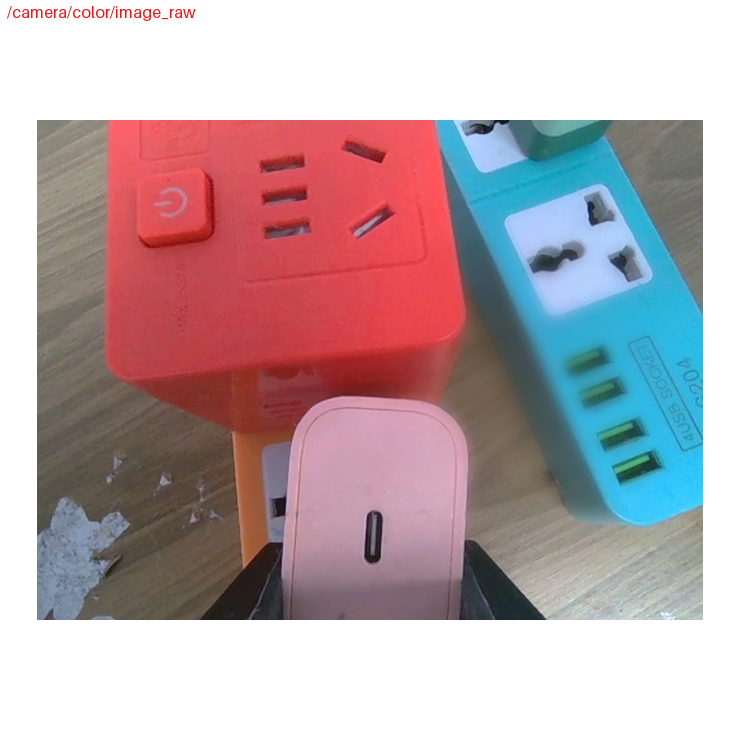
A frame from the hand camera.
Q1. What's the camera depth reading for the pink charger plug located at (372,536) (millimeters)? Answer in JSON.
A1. {"value_mm": 75}

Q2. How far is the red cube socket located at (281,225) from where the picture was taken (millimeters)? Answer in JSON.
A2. {"value_mm": 85}

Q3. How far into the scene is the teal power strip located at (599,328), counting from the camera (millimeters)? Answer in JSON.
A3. {"value_mm": 140}

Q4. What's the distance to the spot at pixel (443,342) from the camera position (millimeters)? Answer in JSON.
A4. {"value_mm": 78}

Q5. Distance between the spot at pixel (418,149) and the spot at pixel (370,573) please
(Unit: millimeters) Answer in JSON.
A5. {"value_mm": 70}

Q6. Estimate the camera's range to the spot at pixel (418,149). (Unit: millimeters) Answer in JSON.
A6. {"value_mm": 86}

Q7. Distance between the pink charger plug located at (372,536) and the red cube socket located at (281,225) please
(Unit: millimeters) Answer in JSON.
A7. {"value_mm": 53}

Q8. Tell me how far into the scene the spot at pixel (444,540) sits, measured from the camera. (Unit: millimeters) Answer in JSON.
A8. {"value_mm": 74}

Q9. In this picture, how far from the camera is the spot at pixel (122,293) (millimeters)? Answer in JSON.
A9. {"value_mm": 83}

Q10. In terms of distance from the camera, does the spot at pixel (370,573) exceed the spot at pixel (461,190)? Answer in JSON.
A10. {"value": false}

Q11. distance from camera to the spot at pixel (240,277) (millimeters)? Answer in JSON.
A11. {"value_mm": 82}

